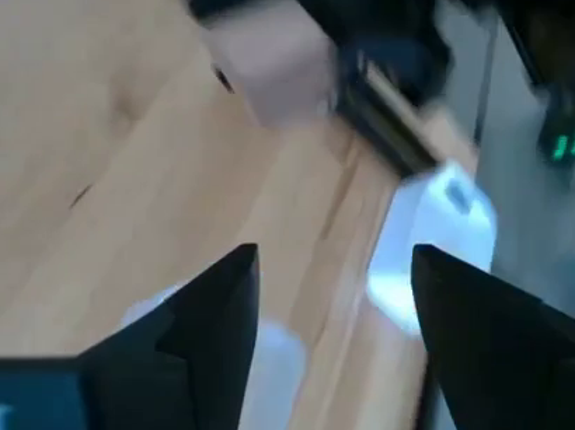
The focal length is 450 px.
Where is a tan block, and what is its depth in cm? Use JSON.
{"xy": [276, 67], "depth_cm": 13.8}
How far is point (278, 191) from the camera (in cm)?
51.2
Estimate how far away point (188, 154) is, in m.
0.448
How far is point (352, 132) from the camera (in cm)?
62.1
